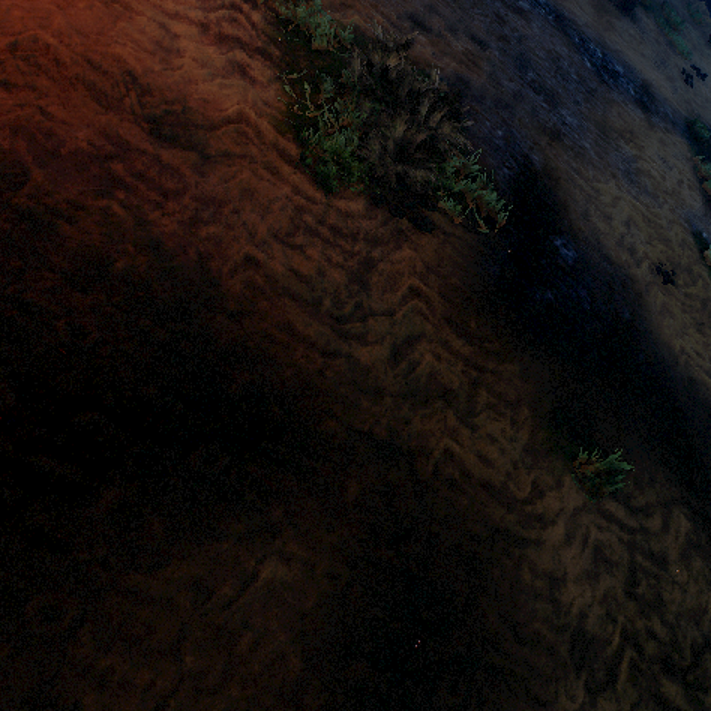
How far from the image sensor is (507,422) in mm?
3968

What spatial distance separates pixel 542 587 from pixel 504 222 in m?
3.54

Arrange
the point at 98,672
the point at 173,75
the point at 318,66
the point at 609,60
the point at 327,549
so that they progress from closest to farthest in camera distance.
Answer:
the point at 98,672
the point at 327,549
the point at 173,75
the point at 318,66
the point at 609,60

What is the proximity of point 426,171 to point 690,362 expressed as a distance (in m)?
4.29

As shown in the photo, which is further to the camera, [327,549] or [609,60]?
[609,60]

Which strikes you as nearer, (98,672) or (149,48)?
(98,672)

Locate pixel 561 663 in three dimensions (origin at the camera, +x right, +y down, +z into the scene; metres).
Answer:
(1.42, 2.13, 3.23)

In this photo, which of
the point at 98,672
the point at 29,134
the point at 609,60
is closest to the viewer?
the point at 98,672

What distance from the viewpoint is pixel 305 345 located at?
3332 millimetres

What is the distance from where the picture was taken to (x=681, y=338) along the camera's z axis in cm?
632

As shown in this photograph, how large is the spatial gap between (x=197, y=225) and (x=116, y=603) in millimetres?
2345

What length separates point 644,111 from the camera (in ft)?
32.2

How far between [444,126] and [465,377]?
2.56 meters

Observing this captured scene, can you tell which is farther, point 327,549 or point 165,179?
point 165,179

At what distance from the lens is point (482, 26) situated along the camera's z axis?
7.39 metres

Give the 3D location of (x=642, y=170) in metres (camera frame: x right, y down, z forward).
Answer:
(4.68, -3.00, 8.19)

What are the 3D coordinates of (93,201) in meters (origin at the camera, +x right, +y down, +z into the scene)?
(-1.63, -0.94, 2.99)

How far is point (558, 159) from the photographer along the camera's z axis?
6.57 meters

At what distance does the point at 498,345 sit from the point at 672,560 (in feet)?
8.18

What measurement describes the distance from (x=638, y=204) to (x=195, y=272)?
6.82m

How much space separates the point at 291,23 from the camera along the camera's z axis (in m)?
4.87

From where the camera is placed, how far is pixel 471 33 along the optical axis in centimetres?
711

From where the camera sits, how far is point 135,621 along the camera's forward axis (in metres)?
2.16
